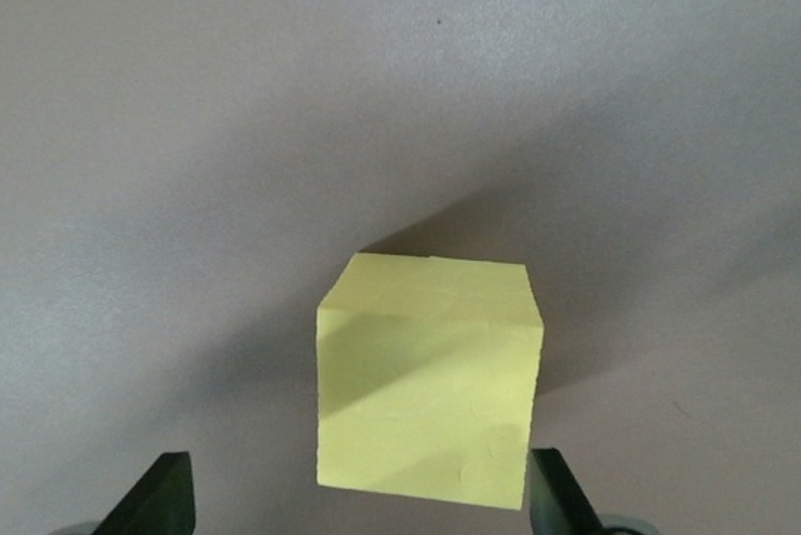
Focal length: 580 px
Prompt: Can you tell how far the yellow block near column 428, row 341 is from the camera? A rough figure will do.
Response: 16 centimetres

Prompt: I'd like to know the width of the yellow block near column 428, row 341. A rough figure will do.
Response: 6 centimetres

